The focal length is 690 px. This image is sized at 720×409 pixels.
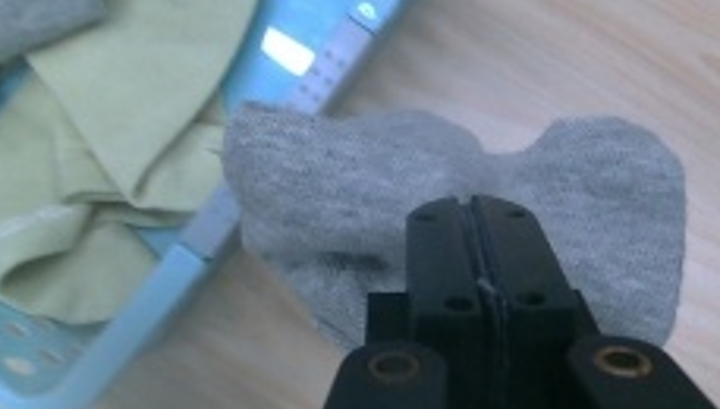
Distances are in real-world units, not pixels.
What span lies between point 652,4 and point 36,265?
10.09 inches

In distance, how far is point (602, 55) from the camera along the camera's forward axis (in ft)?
0.89

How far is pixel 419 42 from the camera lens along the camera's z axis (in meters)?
0.28

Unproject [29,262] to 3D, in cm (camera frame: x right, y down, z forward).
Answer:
(-11.6, 2.1, 24.9)

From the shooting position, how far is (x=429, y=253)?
0.311ft

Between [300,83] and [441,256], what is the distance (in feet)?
0.37

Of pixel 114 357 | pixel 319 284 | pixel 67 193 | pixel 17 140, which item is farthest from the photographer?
pixel 17 140

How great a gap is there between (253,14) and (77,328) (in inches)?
5.32

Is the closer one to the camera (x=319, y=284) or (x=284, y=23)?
(x=319, y=284)

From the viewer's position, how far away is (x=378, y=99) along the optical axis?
0.914 ft

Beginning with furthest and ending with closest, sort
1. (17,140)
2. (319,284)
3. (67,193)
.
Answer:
(17,140) → (67,193) → (319,284)

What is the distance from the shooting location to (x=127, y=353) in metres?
0.19

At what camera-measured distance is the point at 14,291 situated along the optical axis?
0.24 m

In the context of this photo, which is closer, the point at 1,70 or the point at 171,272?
the point at 171,272

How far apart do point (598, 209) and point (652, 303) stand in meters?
0.03

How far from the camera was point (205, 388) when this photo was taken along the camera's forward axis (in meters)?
0.27

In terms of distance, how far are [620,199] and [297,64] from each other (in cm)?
16.4

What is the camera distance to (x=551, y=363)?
78mm

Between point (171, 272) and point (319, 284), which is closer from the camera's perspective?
point (319, 284)

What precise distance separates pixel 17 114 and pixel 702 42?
0.28 m

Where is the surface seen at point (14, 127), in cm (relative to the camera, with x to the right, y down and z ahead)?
(-13.8, -3.1, 28.3)

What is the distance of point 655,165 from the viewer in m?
0.15

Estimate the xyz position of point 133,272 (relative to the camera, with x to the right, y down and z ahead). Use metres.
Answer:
(-0.083, 0.025, 0.259)
